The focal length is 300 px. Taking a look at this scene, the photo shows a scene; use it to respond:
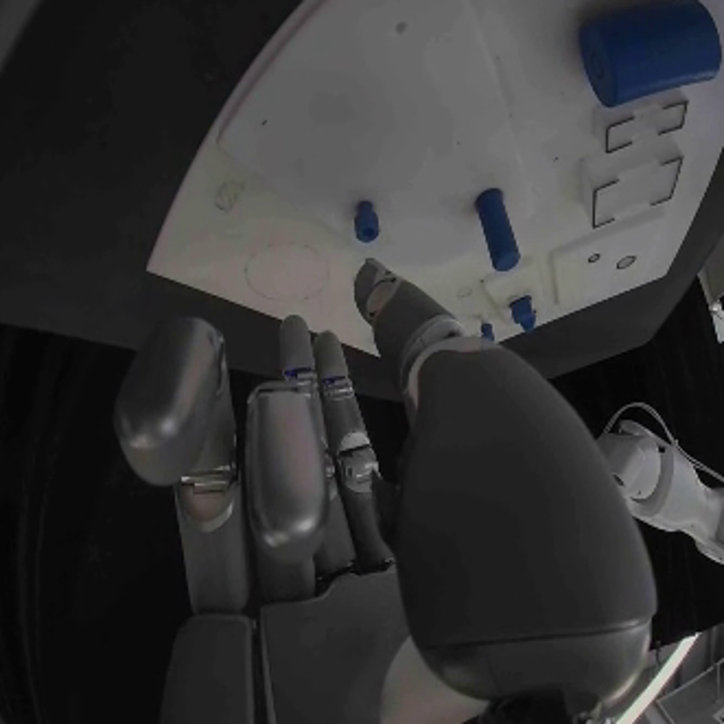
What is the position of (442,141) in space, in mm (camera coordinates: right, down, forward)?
(35, -85, 124)

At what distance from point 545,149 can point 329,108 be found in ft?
0.40

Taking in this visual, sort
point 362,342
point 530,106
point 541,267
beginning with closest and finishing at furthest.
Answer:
point 530,106 → point 541,267 → point 362,342

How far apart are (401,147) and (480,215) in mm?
59

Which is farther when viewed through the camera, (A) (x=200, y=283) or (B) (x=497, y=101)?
(A) (x=200, y=283)

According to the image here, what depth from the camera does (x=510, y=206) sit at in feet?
0.52

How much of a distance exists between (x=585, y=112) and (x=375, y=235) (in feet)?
0.43

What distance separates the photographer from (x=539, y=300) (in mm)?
284

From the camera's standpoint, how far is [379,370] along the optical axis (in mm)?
430

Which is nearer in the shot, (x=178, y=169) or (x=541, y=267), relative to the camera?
(x=178, y=169)

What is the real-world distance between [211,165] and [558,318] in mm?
396

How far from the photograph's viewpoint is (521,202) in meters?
0.16

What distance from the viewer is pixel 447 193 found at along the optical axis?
5.96 inches

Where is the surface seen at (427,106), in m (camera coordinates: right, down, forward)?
(0.025, -0.089, 0.109)

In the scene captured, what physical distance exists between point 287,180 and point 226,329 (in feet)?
0.54

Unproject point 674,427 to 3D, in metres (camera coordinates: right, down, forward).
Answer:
(1.452, 0.212, 0.853)

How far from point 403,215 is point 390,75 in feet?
0.24

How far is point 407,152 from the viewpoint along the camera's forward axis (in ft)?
0.42

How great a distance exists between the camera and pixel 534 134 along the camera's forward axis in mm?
128

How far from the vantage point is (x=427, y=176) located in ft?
0.46

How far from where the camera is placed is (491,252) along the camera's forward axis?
0.485ft

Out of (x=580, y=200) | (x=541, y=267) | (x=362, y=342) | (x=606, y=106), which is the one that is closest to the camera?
(x=606, y=106)

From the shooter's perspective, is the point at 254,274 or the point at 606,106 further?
the point at 254,274
